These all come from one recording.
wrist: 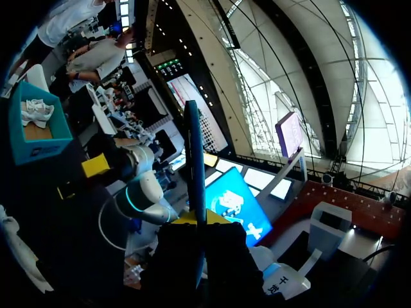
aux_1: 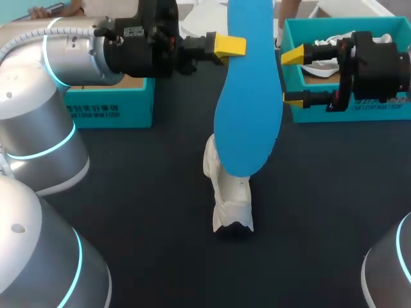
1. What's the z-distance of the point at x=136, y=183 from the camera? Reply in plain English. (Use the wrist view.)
It's 1.2 ft away.
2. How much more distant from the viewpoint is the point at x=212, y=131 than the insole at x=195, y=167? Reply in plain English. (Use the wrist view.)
By about 22.8 ft.
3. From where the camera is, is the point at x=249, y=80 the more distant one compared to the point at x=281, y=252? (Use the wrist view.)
Yes
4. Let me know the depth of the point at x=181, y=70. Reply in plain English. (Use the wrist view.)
Depth: 21.1 ft.
